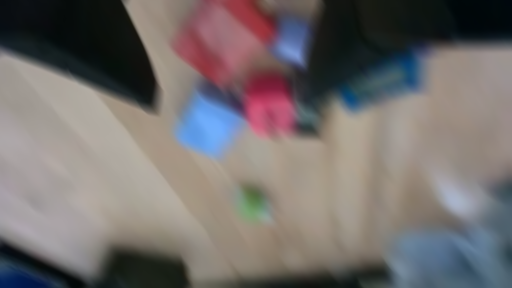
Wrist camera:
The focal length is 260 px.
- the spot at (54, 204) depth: 324 mm
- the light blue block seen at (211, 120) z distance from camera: 210 mm
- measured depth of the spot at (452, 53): 201 mm
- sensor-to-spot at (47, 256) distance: 428 mm
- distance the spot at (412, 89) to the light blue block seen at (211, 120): 165 mm
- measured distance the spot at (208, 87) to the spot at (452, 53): 195 mm
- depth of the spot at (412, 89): 208 mm
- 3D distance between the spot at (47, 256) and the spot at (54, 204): 180 mm
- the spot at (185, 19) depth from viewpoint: 177 mm
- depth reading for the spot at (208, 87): 206 mm
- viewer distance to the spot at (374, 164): 293 mm
